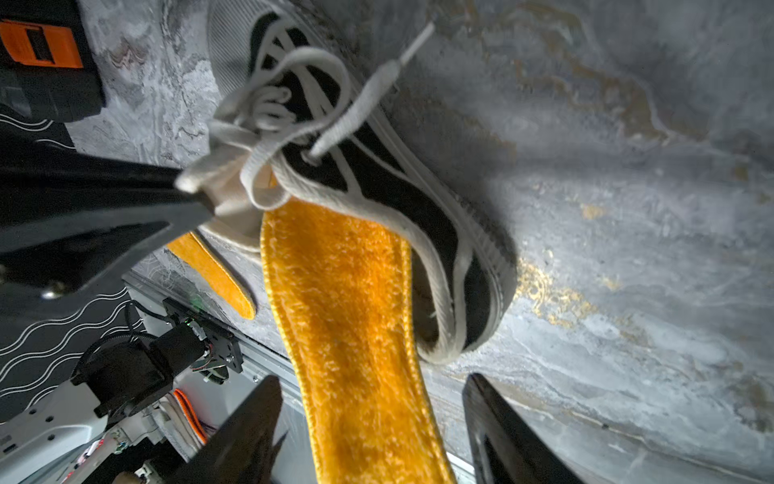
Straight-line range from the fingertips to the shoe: 13.2 cm.
